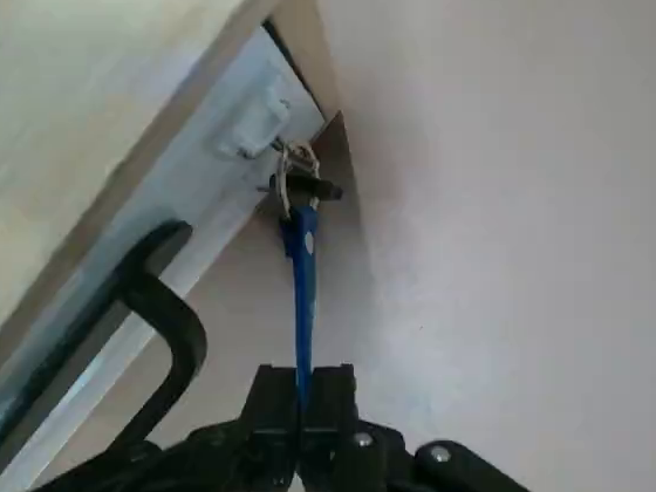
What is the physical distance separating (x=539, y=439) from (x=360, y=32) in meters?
0.290

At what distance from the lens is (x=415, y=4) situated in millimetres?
268

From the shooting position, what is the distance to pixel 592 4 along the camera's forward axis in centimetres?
26.1

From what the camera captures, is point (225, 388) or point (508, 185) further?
point (225, 388)

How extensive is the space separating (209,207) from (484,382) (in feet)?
0.736

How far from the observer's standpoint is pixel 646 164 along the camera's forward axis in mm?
272

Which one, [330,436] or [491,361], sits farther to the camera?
[491,361]

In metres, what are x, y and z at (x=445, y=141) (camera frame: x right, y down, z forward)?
(0.073, -0.065, 0.279)

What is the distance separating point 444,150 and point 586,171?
8.8 cm

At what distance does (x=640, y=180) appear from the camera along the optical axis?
0.274m

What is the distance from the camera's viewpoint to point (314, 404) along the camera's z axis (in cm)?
12.0

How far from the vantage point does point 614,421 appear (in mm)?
297

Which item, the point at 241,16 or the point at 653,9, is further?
the point at 653,9

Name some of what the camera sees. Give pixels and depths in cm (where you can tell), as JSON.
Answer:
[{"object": "white hook", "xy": [254, 125], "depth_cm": 11.8}, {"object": "blue strap", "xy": [299, 273]}, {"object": "small silvery key", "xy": [293, 179]}]

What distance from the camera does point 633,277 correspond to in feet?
0.928

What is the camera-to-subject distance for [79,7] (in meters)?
0.074

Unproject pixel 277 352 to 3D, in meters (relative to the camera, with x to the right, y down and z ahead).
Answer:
(-0.034, 0.072, 0.306)

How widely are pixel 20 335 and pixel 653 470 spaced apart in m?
0.375
